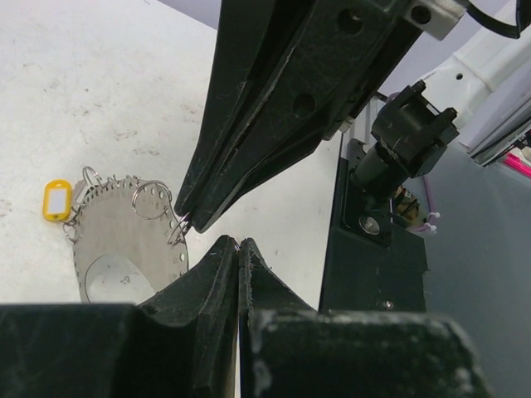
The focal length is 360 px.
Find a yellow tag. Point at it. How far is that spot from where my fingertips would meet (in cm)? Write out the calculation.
Where the fingertips would meet: at (237, 244), depth ≈ 14.9 cm
Yellow tag: at (57, 190), depth ≈ 32.8 cm
Forward = object depth - fingertip depth = 32.8 - 14.9 = 17.9 cm
Right of the fingertips ≈ -17.2 cm
Down from the fingertips ≈ -2.9 cm
Total distance = √(forward² + right² + down²) = √(17.9² + (-17.2)² + (-2.9)²) = 25.0 cm
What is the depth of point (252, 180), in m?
0.178
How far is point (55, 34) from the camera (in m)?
0.479
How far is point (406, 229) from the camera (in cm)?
49.3
